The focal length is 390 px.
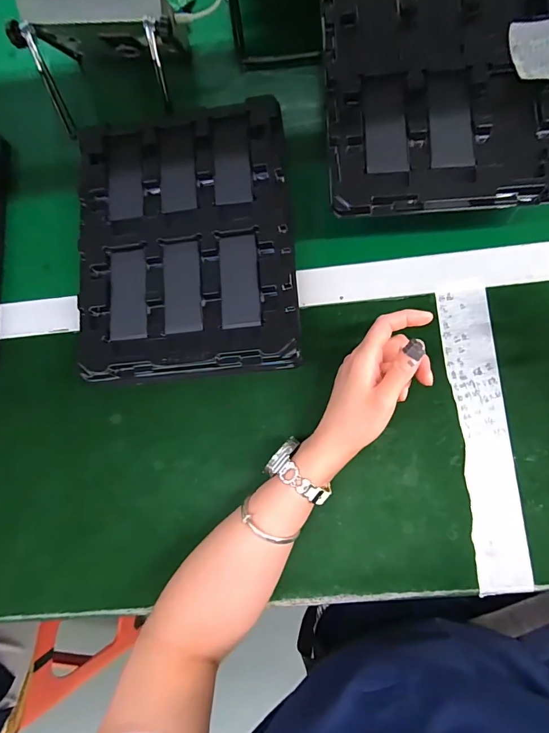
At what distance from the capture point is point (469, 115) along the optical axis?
0.361 metres

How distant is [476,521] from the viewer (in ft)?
1.201

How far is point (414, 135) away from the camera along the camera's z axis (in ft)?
1.196

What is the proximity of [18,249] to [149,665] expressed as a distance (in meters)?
0.449

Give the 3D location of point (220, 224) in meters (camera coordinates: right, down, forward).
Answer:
(-0.053, -0.141, 0.406)

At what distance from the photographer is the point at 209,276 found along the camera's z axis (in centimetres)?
39.9

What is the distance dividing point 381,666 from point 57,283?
49.5cm

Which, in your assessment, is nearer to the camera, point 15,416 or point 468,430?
point 468,430

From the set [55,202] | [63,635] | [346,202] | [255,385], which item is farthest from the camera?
[63,635]

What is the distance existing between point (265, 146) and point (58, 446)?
1.259 feet

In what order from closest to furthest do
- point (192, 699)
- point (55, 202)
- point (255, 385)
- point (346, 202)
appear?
point (192, 699), point (346, 202), point (255, 385), point (55, 202)

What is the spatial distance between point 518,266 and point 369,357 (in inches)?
8.46

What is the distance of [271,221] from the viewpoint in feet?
1.302

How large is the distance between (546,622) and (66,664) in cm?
87.7

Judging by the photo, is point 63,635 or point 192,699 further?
point 63,635

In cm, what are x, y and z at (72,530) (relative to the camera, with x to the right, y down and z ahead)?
(-21.5, 17.6, 42.1)

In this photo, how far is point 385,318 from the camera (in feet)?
1.134

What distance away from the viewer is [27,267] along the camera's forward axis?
1.544 ft

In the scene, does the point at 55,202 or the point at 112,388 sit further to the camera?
the point at 55,202

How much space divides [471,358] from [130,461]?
0.371m

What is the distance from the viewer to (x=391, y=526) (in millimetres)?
375

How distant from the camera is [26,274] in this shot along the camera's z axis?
469 millimetres

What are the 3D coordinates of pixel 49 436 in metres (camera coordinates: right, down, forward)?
(-0.244, 0.077, 0.436)
